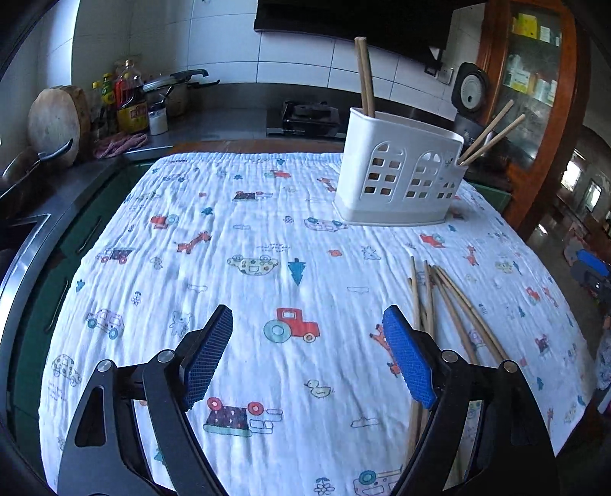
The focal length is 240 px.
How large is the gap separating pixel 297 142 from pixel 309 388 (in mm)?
531

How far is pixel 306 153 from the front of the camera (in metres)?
0.469

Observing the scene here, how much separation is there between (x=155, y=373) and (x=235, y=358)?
4.45 inches

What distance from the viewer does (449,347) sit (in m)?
0.182

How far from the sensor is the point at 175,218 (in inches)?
10.98

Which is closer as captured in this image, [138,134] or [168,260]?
[168,260]

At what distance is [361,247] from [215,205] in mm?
204

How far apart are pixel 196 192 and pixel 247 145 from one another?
0.736 feet

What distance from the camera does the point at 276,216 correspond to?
11.90 inches

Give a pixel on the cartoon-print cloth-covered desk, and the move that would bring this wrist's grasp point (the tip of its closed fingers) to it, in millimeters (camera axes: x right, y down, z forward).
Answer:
(229,267), offset (-79, -13, 99)

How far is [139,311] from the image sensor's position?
17.2 cm

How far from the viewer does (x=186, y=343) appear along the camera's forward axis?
0.252ft

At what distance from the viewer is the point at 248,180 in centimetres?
36.7

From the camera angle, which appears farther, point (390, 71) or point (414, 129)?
point (390, 71)

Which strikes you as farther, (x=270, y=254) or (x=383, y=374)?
(x=270, y=254)

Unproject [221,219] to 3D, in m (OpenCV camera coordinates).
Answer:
(-0.111, -0.035, 0.287)

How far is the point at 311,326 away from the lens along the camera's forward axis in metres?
0.192

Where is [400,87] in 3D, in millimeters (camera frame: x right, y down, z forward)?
(469, -808, 933)
